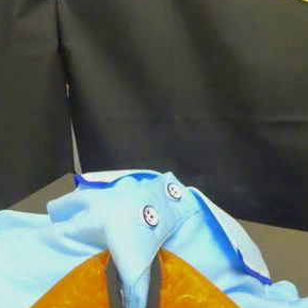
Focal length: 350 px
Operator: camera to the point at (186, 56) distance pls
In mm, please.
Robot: 753 mm
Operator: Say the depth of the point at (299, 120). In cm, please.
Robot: 73.0 cm
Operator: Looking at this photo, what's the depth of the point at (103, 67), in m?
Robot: 0.804 m
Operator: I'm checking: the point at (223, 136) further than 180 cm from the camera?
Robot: no
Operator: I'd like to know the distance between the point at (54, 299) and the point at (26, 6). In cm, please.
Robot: 78.1 cm
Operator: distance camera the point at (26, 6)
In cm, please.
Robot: 69.5 cm
